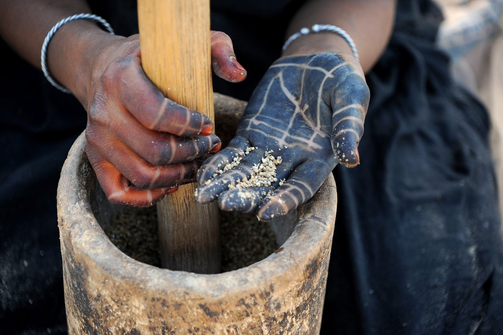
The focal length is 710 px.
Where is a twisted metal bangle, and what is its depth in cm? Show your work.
Pixel: (53, 32)
Opposite edges: (43, 71), (89, 14)
Apparent span = sqrt((89 - 43)^2 + (71 - 14)^2) = 73 px
Real span ≈ 6.0 cm
Depth = focal length * real span / apparent span = 710 * 6.0 / 73 = 58.4 cm
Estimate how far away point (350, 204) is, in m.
0.64
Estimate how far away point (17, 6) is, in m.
0.60
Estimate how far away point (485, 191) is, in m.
0.69
